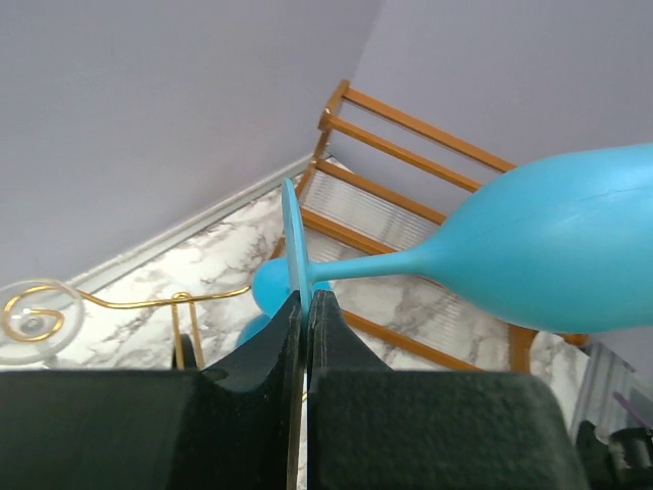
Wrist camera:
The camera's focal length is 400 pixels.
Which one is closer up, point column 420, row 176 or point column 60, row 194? point column 60, row 194
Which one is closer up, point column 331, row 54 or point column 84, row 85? point column 84, row 85
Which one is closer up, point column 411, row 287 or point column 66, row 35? point column 66, row 35
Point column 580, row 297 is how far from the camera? 14.3cm
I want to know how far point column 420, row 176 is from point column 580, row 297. 80.0cm
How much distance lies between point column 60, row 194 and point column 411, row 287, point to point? 58.6cm
